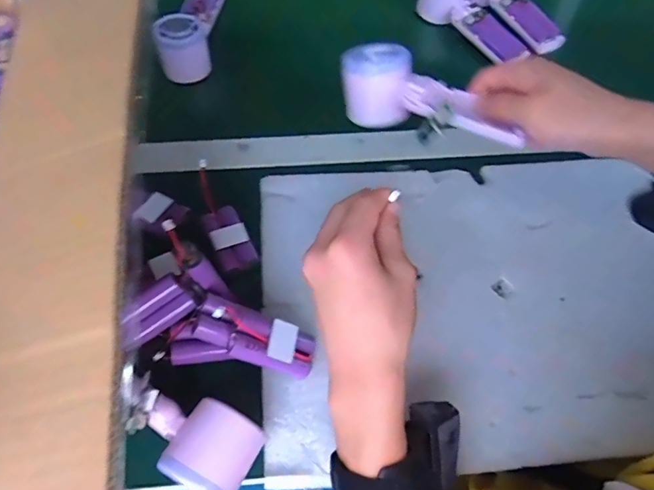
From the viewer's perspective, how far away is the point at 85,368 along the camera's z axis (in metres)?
0.190

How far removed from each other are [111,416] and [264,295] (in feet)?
0.781

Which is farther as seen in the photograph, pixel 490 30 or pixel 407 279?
pixel 490 30

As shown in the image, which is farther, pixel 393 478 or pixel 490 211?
pixel 490 211

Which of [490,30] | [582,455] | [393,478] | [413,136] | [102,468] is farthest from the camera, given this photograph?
[490,30]

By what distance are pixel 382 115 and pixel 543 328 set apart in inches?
8.97

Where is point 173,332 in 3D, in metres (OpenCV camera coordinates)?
(-0.121, 0.069, 0.374)

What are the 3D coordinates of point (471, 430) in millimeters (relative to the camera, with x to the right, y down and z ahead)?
(111, 143, 368)

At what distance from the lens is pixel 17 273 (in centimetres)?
23.0

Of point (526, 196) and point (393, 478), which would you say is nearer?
point (393, 478)

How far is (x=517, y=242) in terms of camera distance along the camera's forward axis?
454 millimetres

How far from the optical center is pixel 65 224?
9.24 inches

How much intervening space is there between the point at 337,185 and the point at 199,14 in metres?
0.295

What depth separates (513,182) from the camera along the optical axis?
0.476m

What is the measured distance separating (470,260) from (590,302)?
0.350 ft

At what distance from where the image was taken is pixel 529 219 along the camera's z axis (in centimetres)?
46.4

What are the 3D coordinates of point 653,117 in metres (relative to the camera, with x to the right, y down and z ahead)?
(0.222, -0.086, 0.338)

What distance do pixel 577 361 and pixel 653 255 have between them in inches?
5.06

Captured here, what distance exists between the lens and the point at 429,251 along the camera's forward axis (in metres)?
0.442

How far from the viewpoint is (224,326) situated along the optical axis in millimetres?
359

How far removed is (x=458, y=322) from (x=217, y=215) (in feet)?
0.778

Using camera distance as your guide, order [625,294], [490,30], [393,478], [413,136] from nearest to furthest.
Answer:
1. [393,478]
2. [625,294]
3. [413,136]
4. [490,30]

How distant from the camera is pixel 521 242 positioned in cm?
45.4
